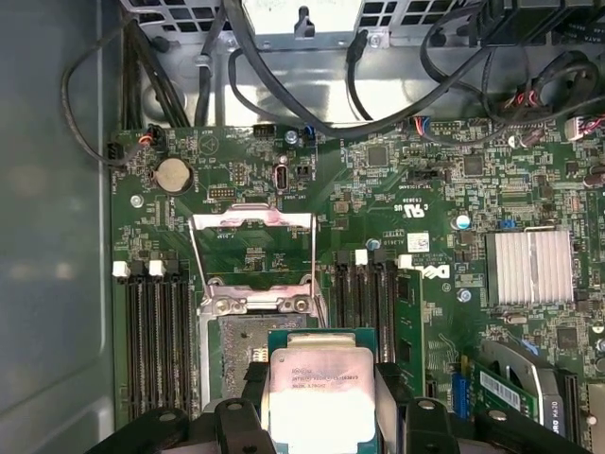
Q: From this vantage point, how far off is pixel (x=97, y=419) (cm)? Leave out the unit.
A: 21.1
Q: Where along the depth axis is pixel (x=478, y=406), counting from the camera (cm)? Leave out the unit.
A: 19.6
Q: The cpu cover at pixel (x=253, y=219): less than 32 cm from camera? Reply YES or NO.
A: YES
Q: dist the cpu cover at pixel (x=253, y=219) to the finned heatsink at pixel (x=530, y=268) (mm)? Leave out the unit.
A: 162
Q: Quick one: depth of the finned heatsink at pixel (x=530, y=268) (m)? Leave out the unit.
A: 0.212
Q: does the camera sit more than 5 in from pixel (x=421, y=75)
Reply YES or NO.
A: YES
